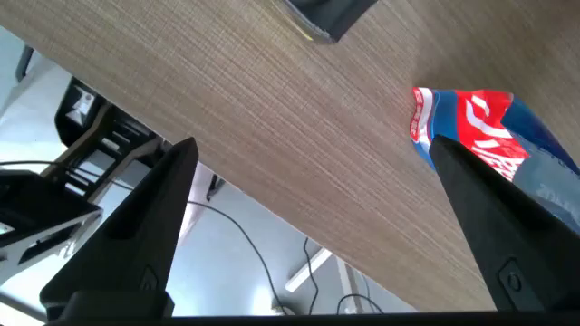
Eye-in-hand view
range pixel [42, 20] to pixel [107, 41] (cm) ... 4.9
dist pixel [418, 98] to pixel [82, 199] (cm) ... 70.4
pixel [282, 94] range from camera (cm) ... 24.8
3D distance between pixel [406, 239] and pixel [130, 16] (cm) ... 31.9
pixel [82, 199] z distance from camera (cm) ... 64.5
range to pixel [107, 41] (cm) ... 23.2
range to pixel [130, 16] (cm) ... 22.6
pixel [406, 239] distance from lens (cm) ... 30.3
